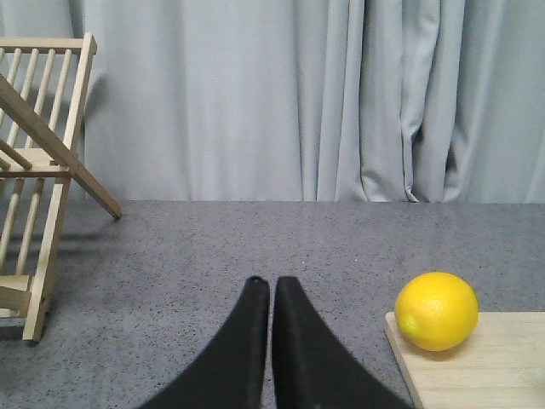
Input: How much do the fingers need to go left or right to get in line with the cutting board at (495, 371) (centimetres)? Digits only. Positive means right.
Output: +19.8
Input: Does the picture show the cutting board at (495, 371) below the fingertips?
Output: yes
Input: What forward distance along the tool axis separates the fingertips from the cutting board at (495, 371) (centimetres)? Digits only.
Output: 19.1
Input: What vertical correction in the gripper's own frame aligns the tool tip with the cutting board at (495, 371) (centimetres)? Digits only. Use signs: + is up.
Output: -20.9
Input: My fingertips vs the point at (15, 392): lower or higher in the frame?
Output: higher
